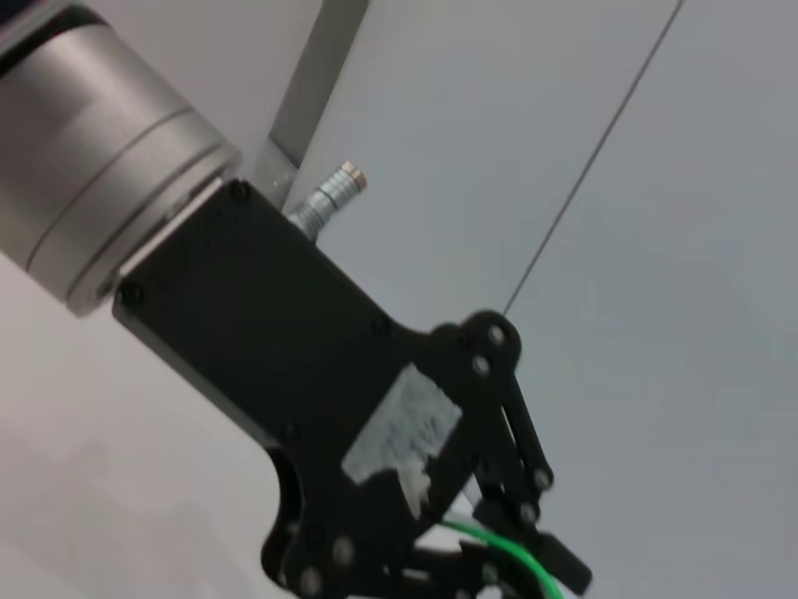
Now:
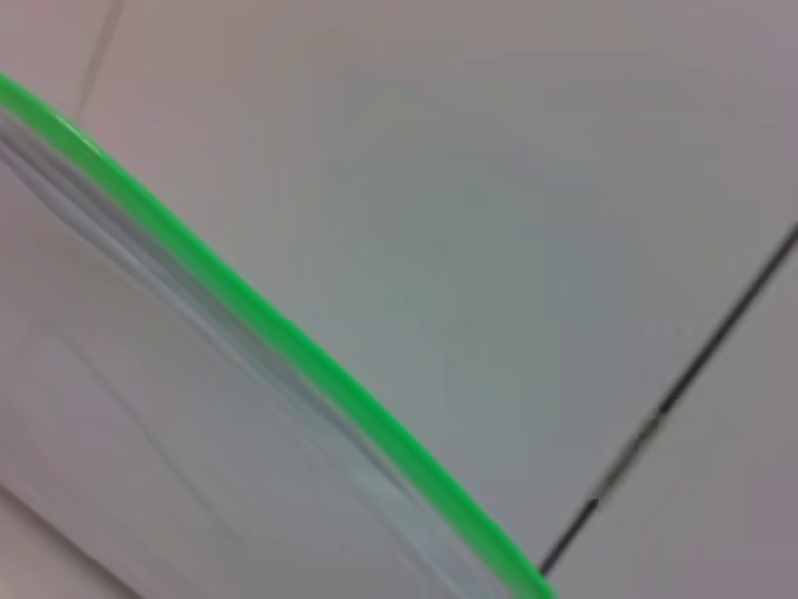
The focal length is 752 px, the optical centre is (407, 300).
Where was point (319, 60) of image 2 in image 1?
[745, 332]
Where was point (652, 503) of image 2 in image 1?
out of view
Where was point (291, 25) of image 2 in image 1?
[714, 295]
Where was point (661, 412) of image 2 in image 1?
out of view
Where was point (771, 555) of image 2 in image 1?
out of view
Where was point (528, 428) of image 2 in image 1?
out of view
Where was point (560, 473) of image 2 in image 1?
out of view
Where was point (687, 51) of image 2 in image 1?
out of view
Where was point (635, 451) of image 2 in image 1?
out of view
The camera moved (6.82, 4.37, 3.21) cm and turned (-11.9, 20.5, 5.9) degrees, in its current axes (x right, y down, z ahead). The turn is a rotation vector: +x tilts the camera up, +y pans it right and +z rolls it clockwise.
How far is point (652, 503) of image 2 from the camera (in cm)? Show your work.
Same point in image 1: out of view, so can't triangulate
Depth ≈ 32.4 cm
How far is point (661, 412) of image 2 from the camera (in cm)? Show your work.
Same point in image 1: out of view, so can't triangulate
Depth ≈ 31.8 cm
